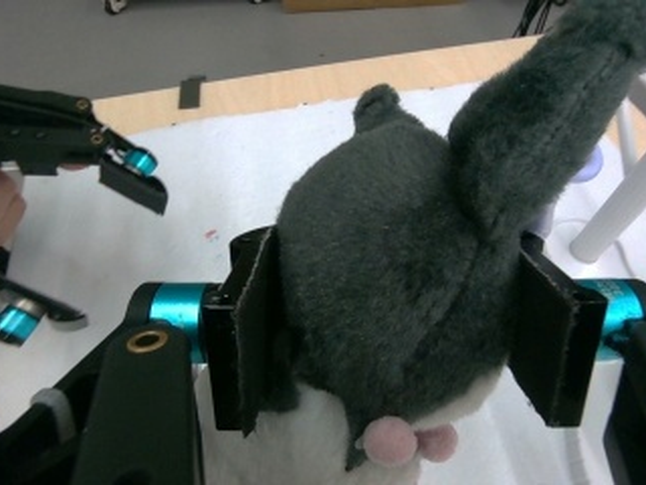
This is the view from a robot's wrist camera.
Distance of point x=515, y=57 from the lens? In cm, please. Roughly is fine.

Roughly 48 cm from the viewpoint.

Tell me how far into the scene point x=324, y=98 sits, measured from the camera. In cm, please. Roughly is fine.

The depth is 45 cm.

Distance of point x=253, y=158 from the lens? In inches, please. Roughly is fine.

15 in or so.

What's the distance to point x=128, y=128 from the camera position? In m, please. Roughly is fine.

Its depth is about 0.43 m.

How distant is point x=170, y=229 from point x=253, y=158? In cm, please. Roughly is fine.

9 cm or so.

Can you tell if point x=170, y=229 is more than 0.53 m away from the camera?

No

